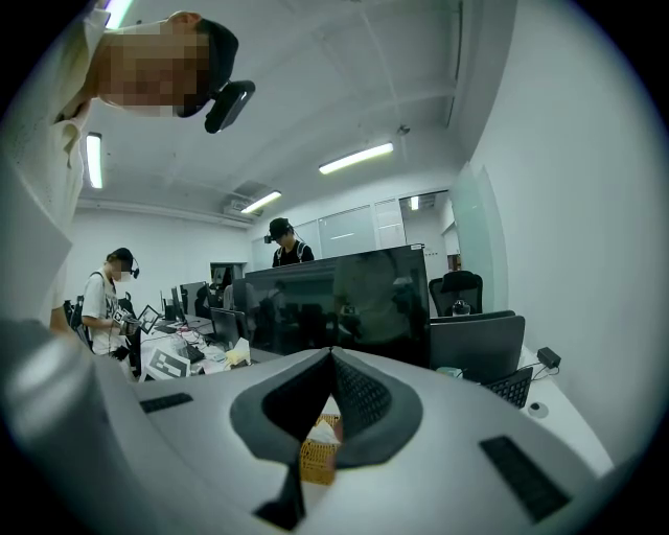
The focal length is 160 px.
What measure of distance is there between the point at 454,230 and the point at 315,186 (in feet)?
9.928

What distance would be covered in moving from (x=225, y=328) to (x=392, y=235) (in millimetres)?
2628

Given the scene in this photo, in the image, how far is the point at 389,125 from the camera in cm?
207.8

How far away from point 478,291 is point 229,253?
495.0 centimetres

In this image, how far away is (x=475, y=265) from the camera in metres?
1.788

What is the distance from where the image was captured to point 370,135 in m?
2.293

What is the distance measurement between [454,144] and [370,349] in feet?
11.666

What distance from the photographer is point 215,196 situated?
3.194 meters

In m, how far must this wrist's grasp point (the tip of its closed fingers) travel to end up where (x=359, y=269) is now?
0.282

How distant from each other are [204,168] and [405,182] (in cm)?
384.3

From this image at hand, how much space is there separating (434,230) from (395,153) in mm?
1691

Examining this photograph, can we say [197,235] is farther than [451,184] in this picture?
Yes

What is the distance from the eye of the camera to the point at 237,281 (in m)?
1.183

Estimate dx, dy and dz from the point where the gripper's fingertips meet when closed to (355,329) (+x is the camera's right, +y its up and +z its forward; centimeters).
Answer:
(5.7, -9.5, 26.0)

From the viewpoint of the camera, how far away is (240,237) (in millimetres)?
4109

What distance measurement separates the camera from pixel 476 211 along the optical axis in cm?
159.7

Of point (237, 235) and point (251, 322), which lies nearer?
point (251, 322)

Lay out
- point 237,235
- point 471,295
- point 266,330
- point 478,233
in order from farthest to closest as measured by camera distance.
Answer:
1. point 237,235
2. point 478,233
3. point 471,295
4. point 266,330

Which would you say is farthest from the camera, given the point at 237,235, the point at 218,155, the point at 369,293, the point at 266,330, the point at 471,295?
the point at 237,235

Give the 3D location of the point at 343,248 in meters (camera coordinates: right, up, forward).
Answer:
(0.155, 0.404, 3.033)

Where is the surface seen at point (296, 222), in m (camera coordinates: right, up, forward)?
(-0.899, 1.080, 3.479)

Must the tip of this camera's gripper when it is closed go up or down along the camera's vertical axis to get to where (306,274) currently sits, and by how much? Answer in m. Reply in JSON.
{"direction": "up", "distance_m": 0.038}

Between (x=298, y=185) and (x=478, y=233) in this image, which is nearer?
(x=478, y=233)

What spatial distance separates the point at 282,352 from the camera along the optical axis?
1.513 feet

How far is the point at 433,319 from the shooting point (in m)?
0.393

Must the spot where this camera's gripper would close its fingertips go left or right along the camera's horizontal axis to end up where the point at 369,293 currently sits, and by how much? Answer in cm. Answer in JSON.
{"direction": "right", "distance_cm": 8.7}

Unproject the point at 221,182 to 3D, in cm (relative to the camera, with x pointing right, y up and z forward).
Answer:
(-255.4, 193.9, 279.9)
